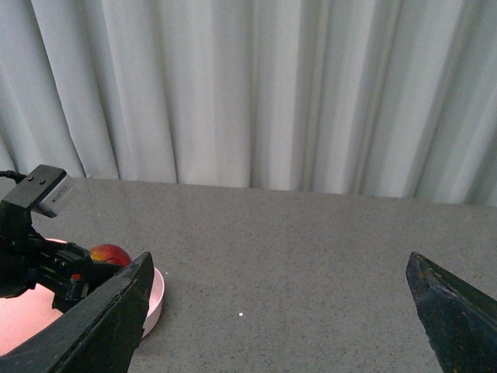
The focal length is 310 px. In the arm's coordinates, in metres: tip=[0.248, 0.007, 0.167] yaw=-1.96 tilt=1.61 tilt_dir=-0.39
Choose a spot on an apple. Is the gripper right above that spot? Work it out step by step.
Apple: at (111, 253)
Where the gripper would land: below the image
Gap right in the image ≈ -0.185 m
Gap up in the image ≈ 0.226 m
Image right, in the arm's axes = (cos(yaw), sin(yaw)) = (cos(-1.96), sin(-1.96)) = (-0.379, -0.925)
Image up, in the arm's axes = (-sin(yaw), cos(yaw)) = (0.925, -0.379)
Move = gap right · image right + gap up · image up = -0.185 · (-0.379, -0.925) + 0.226 · (0.925, -0.379) = (0.279, 0.085) m
Target = tip + move = (0.248, 0.007) + (0.279, 0.085) = (0.527, 0.092) m
Distance to move = √(0.279² + 0.085²) = 0.292 m
Lined up (within 0.02 m)? 0.292 ≥ 0.02, so no
